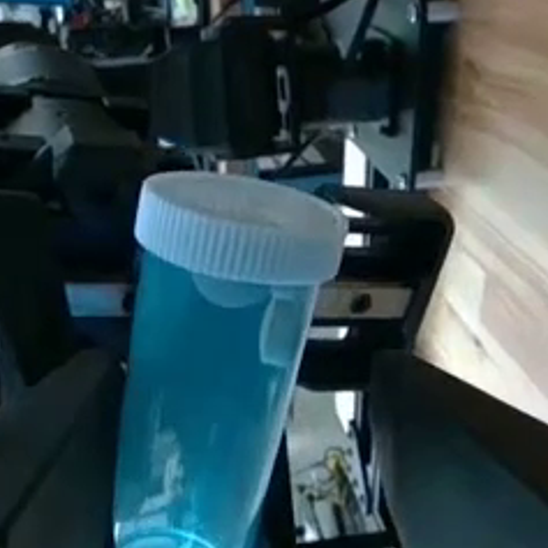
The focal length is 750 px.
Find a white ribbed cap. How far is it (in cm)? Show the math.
Location: (239, 227)
Opposite edges: (140, 209), (342, 249)
Size in pixels = √((342 - 140)² + (249 - 209)²) = 206 px
Actual size ≈ 2.5 cm
Depth = focal length × actual size / size in pixels = 750 × 2.5 / 206 = 9.1 cm
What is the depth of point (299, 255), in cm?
8.9
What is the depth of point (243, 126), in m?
0.472
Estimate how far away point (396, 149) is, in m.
0.498
